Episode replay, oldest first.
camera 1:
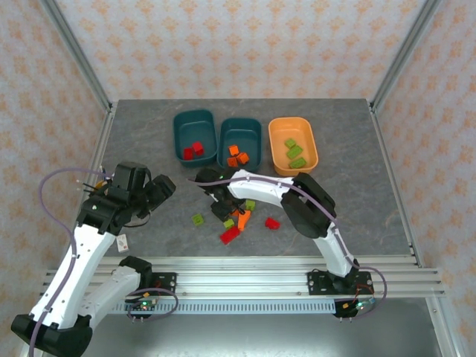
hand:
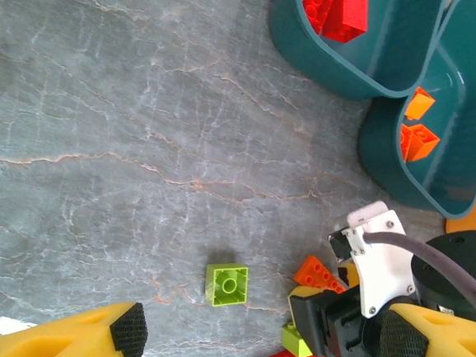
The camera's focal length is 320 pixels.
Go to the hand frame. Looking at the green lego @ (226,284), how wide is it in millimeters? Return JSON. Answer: {"answer_mm": 37}
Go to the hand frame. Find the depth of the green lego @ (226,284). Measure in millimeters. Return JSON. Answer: {"answer_mm": 285}
